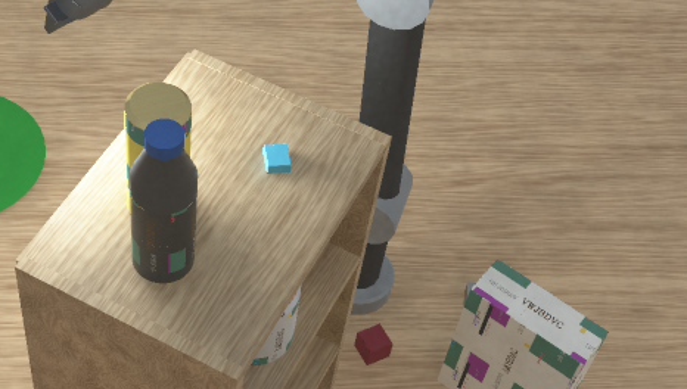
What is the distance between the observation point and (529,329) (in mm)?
1449

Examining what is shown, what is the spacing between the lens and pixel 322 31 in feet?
6.61

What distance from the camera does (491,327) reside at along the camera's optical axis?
58.80 inches

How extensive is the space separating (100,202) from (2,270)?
2.136ft

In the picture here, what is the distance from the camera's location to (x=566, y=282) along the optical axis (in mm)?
1767

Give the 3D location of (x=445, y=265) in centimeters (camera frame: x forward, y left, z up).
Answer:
(175.8, -14.4, -10.1)

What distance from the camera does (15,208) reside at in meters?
1.73

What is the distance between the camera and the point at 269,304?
3.373 feet

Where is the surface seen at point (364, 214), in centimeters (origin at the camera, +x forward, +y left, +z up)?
(123.6, -2.1, -2.0)

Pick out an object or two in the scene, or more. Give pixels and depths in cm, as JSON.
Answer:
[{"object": "bottle", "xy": [162, 205], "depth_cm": 94.3}, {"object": "cube", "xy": [373, 344], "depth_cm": 162.4}, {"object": "block", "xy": [276, 158], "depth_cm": 111.1}]

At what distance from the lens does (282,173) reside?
1115 mm

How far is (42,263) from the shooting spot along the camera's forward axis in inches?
40.36
